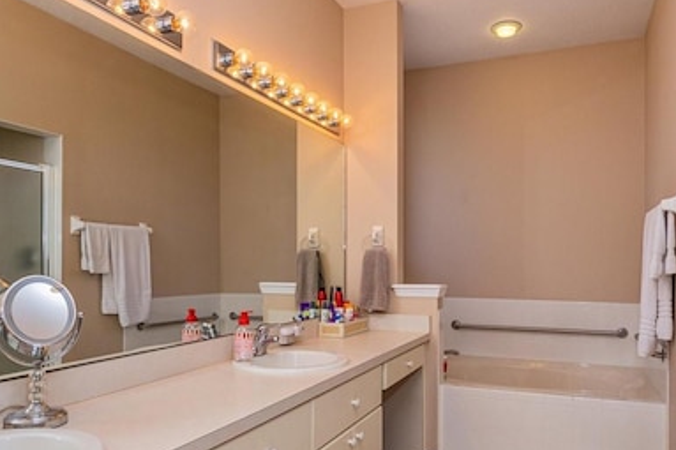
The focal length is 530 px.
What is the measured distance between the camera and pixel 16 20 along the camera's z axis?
4.80ft

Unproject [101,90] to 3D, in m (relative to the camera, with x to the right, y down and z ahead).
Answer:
(-0.71, -0.40, 1.70)

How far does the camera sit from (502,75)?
151 inches

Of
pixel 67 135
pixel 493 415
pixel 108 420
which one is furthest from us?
pixel 493 415

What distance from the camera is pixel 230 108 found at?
89.5 inches

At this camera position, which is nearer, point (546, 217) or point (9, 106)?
point (9, 106)

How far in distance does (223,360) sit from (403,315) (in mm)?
1215

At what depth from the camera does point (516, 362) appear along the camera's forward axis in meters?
3.53

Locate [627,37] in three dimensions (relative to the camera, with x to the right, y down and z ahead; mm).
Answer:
(1874, -1197, 3471)

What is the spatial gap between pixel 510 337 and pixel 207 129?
8.42 ft

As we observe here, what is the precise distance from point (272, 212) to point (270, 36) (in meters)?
0.82

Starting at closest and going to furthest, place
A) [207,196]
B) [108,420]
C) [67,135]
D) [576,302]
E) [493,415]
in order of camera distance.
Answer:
[108,420] → [67,135] → [207,196] → [493,415] → [576,302]

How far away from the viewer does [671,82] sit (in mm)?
2422

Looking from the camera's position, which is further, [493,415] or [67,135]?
[493,415]

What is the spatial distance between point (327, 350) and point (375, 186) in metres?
1.10

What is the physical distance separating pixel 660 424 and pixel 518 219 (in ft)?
5.29

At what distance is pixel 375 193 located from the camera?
10.1ft

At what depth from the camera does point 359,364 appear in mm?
2005

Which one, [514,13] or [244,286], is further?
[514,13]

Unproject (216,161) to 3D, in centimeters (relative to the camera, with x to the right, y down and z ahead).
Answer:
(-47, -24, 215)

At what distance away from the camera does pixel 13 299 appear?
4.26 feet

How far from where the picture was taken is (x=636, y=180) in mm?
3421

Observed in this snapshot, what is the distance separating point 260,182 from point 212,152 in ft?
1.08
